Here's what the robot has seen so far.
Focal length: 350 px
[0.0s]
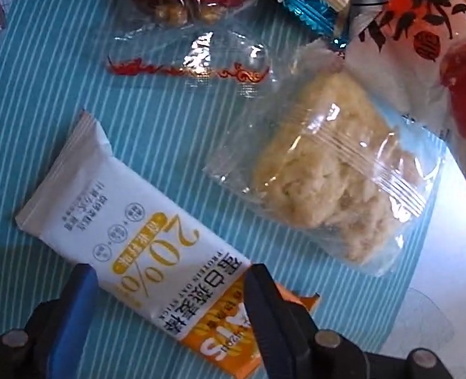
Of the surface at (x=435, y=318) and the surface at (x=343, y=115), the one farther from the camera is the surface at (x=435, y=318).
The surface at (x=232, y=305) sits 5.0 inches from the camera.
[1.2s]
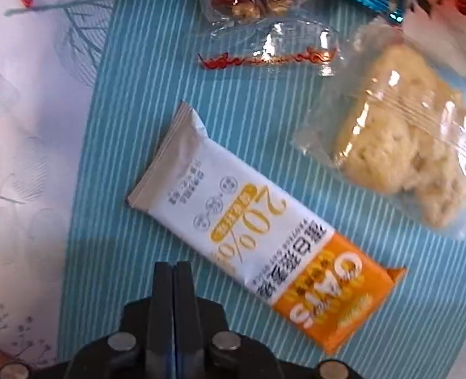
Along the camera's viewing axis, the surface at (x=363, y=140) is 4.7 inches out.
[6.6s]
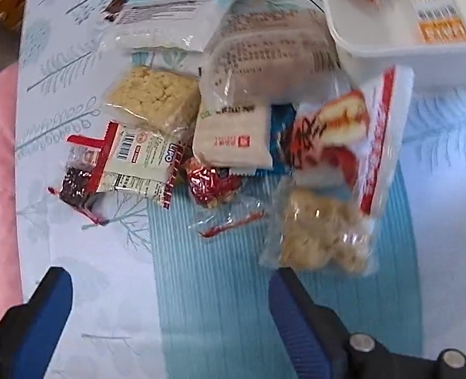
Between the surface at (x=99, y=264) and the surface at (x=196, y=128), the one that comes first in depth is the surface at (x=196, y=128).
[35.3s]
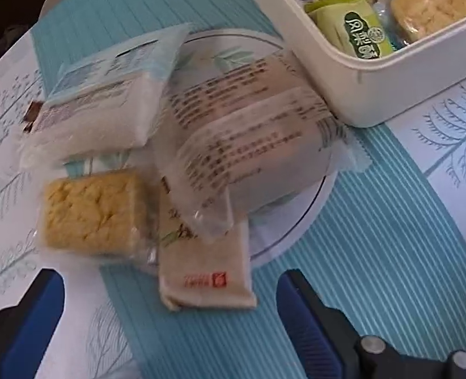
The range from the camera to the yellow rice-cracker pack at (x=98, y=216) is 8.8 inches.
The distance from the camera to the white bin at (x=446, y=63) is 6.4 inches.
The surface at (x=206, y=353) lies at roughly 8.2 inches from the camera.
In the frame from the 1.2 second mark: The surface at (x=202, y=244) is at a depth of 5.3 inches.
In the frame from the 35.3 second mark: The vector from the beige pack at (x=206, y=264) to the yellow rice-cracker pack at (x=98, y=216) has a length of 3.2 inches.
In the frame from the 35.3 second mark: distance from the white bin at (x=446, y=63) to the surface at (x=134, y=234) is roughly 8.6 inches
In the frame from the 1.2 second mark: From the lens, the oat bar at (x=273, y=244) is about 5.1 inches away.
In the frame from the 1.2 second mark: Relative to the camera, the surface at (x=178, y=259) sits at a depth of 5.9 inches.
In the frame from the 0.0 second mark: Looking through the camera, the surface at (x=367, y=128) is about 5.1 inches away.
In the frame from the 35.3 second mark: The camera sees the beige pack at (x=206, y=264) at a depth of 8.3 inches.
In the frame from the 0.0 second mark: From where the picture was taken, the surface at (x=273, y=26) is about 5.7 inches away.
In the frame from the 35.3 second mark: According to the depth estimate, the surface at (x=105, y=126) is 8.2 inches from the camera.
